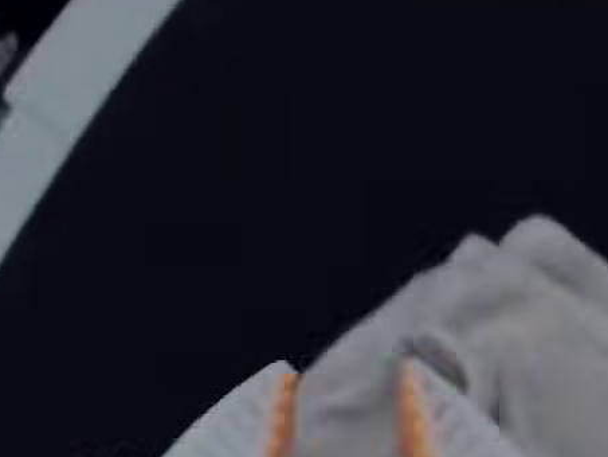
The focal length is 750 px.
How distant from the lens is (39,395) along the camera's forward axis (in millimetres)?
404

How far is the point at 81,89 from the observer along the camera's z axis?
628mm

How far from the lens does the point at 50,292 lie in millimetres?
458

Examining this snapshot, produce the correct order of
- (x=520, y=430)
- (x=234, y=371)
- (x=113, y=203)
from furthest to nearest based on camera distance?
(x=113, y=203), (x=234, y=371), (x=520, y=430)

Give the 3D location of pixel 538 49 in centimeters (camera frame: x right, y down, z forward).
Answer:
(11.8, -9.2, 34.9)

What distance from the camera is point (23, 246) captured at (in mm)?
513

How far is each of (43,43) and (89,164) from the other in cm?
32.7

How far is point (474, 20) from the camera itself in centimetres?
38.9

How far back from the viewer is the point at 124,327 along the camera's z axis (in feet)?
1.298

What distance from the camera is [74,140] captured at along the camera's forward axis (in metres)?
0.576

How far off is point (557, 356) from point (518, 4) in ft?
0.713

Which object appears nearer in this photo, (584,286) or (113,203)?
(584,286)

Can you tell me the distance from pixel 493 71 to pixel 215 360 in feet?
0.647

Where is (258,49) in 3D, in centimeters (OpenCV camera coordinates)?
(-3.2, -12.2, 49.1)

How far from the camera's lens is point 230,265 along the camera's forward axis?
14.80 inches

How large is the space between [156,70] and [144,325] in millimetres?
244

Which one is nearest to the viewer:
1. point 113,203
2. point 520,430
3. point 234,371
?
point 520,430

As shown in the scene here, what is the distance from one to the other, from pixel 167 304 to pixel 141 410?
6.1 cm

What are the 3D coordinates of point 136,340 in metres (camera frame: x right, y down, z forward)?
(-0.090, 0.059, 0.384)

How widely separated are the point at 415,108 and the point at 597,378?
0.182 m

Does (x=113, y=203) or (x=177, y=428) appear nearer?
(x=177, y=428)

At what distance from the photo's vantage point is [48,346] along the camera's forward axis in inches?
16.75

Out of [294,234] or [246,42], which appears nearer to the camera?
[294,234]
